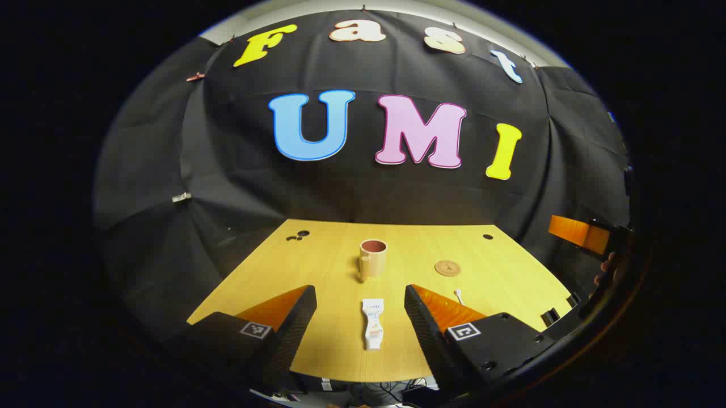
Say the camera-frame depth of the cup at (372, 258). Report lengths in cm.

48

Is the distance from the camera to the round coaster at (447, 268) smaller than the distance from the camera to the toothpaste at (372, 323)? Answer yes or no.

no

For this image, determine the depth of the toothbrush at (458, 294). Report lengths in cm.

41

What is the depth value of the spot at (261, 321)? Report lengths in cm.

8

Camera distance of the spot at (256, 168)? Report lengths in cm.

67

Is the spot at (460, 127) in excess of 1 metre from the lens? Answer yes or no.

no

